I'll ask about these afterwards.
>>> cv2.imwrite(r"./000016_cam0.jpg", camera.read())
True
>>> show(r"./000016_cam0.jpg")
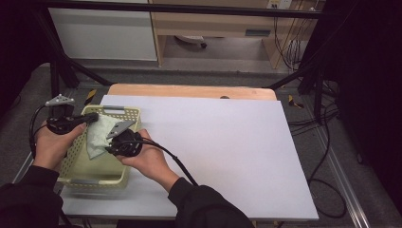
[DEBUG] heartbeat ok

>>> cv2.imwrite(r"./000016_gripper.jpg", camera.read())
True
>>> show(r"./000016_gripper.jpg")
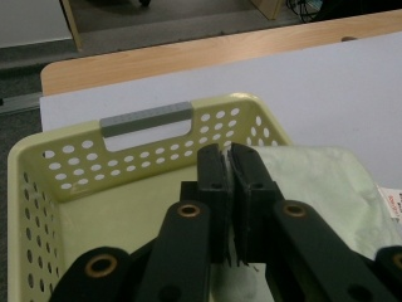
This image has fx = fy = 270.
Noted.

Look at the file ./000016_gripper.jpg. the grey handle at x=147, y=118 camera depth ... 228 millimetres
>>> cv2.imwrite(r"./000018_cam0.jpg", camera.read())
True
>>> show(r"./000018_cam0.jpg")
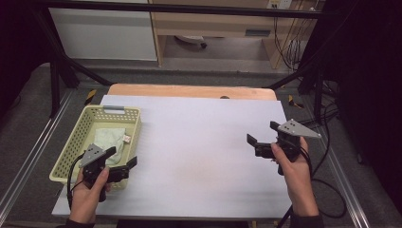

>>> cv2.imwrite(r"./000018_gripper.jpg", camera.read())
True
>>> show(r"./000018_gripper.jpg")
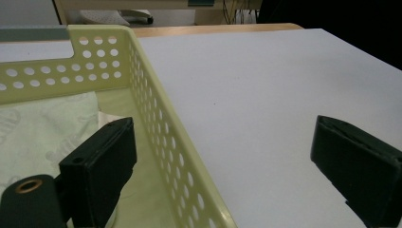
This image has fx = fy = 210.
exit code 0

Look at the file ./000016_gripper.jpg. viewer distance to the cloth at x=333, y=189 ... 113 millimetres
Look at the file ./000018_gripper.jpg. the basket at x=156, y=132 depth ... 187 millimetres
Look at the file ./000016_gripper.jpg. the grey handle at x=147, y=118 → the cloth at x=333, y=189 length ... 158 millimetres
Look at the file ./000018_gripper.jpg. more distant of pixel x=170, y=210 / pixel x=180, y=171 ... pixel x=170, y=210
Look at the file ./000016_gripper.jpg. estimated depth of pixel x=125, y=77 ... 403 millimetres
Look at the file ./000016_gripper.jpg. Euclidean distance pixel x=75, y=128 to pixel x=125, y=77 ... 210 millimetres
